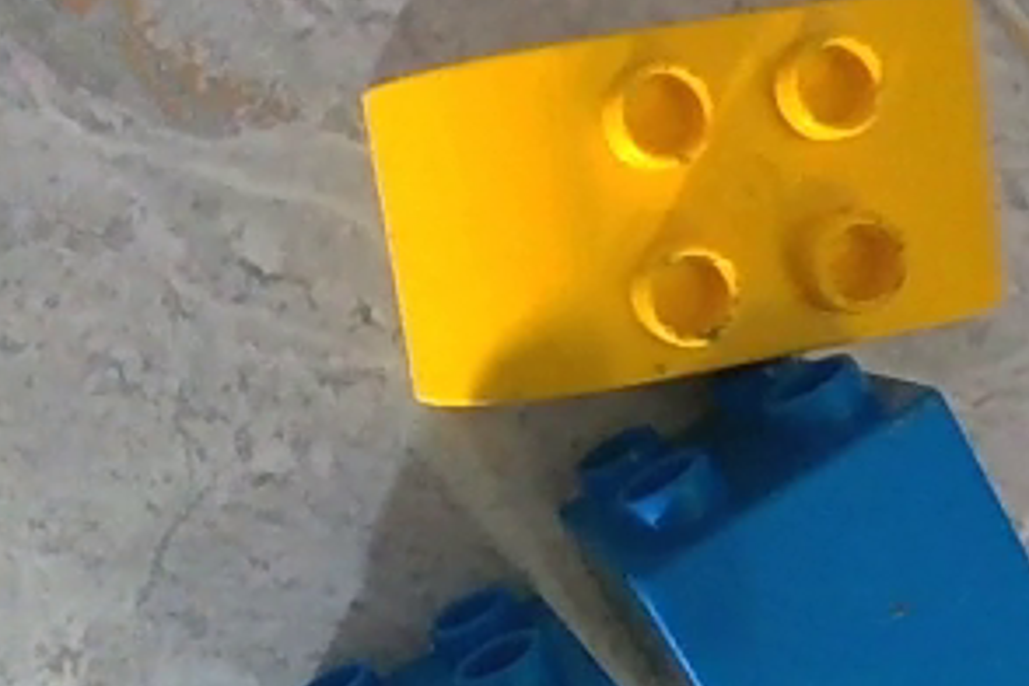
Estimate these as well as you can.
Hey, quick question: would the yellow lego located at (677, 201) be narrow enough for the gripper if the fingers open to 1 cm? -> no
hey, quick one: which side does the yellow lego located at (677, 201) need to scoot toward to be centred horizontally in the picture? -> left
